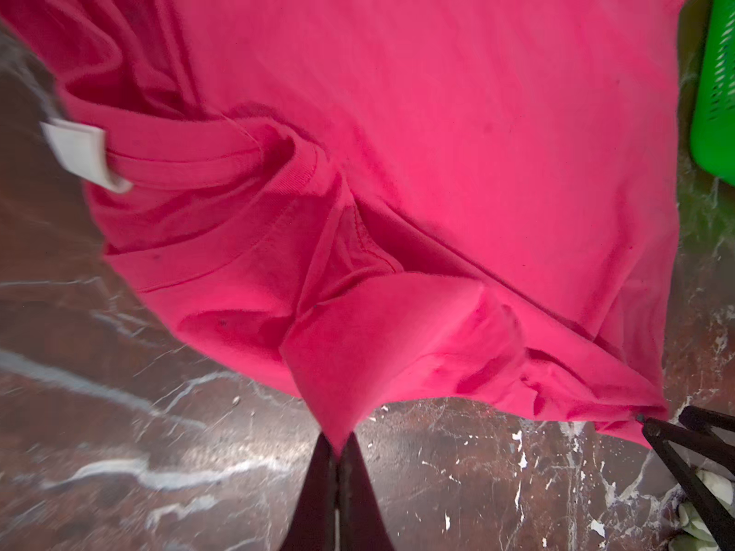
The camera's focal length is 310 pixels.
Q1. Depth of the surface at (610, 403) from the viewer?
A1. about 11.1 inches

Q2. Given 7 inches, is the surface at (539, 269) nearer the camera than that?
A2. no

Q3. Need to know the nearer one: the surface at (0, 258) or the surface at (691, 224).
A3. the surface at (0, 258)

